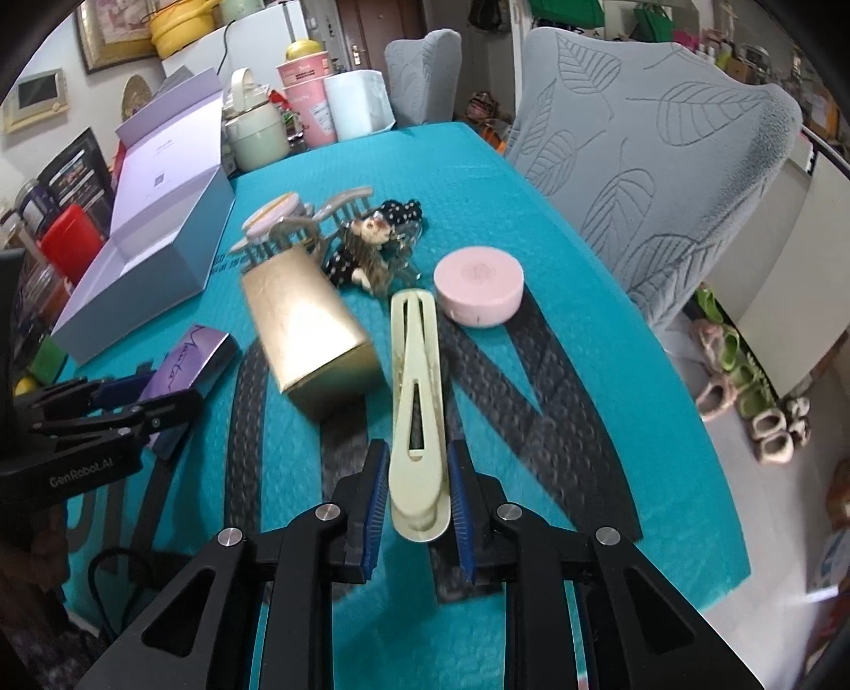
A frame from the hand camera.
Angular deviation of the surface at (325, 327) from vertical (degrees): 88 degrees
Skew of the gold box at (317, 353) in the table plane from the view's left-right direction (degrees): 55 degrees
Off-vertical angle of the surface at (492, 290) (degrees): 87 degrees
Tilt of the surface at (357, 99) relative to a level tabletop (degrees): 87 degrees
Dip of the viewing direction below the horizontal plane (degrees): 52 degrees
